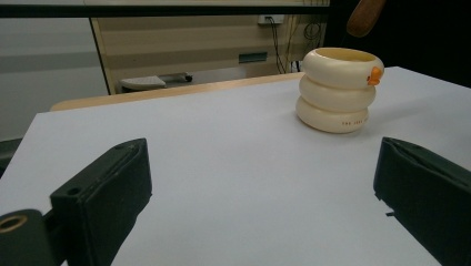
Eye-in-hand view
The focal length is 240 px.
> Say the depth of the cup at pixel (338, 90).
0.305 metres
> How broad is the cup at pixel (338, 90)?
0.098 metres
